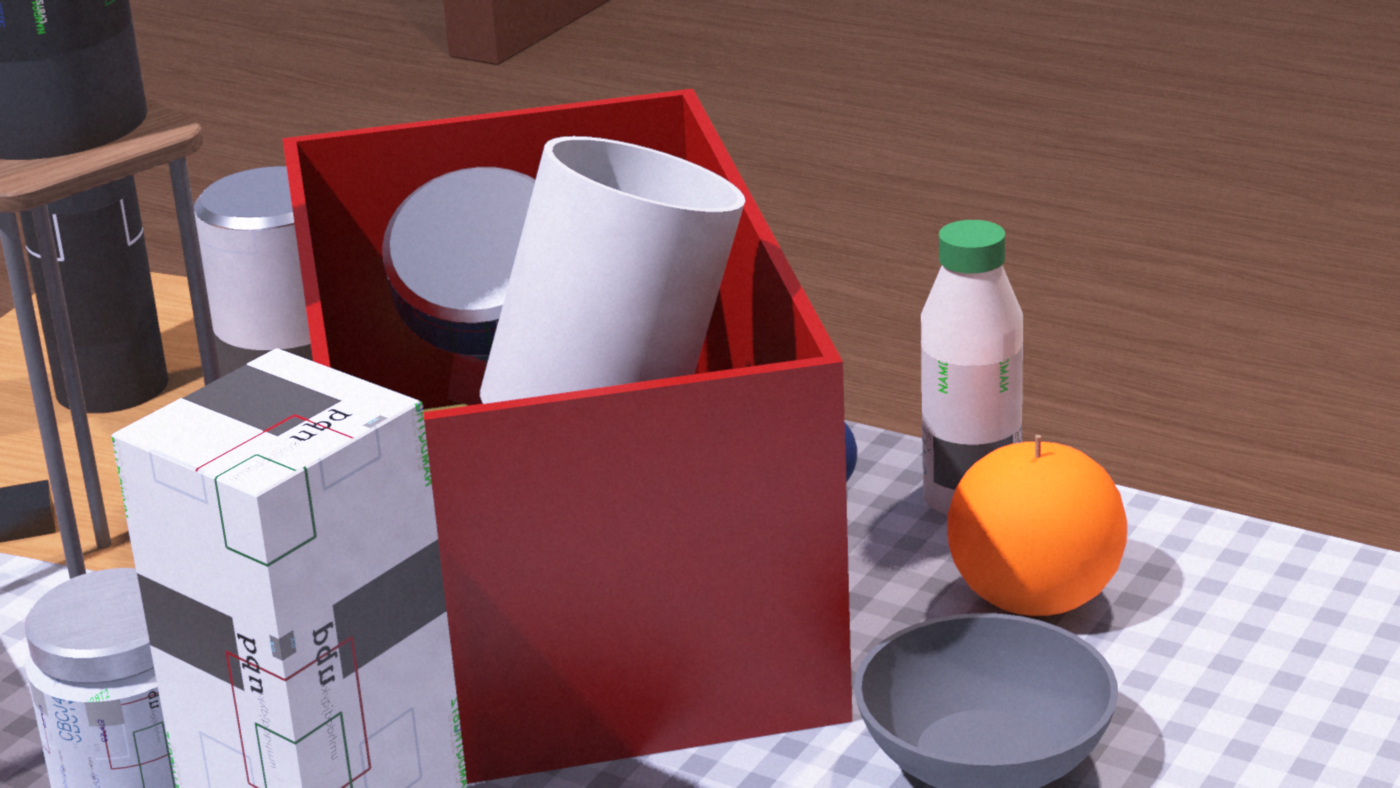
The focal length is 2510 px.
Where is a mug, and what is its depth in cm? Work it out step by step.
Position in the image: (611, 271)
Endpoints: (514, 262), (711, 314)
Span in the image = √((711 - 514)² + (314 - 262)²) = 204 px
Actual span ≈ 8.2 cm
Depth = focal length · actual span / span in the image = 2510 · 8.2 / 204 = 100.9 cm
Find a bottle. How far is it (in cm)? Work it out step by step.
Position in the image: (969, 359)
Endpoints: (921, 367), (1022, 367)
Span in the image = 1022 - 921 = 101 px
Actual span ≈ 4.6 cm
Depth = focal length · actual span / span in the image = 2510 · 4.6 / 101 = 114.3 cm
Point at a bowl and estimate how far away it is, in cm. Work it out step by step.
Position in the image: (986, 700)
Endpoints: (856, 700), (1116, 700)
Span in the image = 1116 - 856 = 260 px
Actual span ≈ 10.4 cm
Depth = focal length · actual span / span in the image = 2510 · 10.4 / 260 = 100.4 cm
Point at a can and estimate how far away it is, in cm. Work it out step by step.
Position in the image: (456, 255)
Endpoints: (424, 341), (470, 168)
Span in the image = √((470 - 424)² + (341 - 168)²) = 179 px
Actual span ≈ 8.3 cm
Depth = focal length · actual span / span in the image = 2510 · 8.3 / 179 = 116.4 cm
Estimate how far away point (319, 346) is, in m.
1.000
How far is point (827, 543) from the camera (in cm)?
100.3
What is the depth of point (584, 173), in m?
1.040
